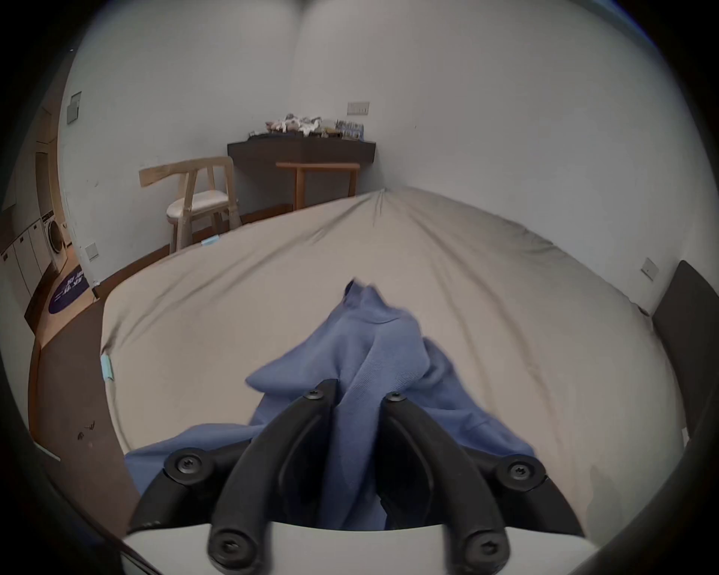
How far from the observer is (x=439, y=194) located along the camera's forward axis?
1.151 meters

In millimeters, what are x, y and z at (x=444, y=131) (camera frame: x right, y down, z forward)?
(482, -897, 944)

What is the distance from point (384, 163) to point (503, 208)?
79.9 centimetres

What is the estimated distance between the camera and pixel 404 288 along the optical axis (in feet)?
1.206

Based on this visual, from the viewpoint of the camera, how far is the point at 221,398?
0.177 m

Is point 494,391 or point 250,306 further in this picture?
point 250,306

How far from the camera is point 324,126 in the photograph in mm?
1088

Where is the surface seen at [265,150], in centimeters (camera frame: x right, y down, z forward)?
(-54.6, -80.0, 99.1)

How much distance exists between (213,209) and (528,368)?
123.8 cm

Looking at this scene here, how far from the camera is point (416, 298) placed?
0.348 meters

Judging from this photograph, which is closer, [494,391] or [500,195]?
[494,391]

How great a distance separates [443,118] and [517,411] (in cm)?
136.3

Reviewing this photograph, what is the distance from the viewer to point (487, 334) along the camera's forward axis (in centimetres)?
29.7

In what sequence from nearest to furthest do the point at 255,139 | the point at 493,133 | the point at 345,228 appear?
the point at 345,228 < the point at 493,133 < the point at 255,139

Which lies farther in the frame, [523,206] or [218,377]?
[523,206]

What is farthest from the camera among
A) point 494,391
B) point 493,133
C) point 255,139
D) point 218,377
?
point 255,139

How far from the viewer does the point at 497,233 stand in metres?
0.751

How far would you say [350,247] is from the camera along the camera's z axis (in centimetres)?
46.6

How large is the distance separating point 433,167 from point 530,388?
4.085ft

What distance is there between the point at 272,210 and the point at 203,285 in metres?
1.715

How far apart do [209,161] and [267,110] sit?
1.056m

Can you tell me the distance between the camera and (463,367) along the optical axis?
0.807ft

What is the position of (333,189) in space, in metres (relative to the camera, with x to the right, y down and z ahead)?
(-0.179, -0.679, 1.355)
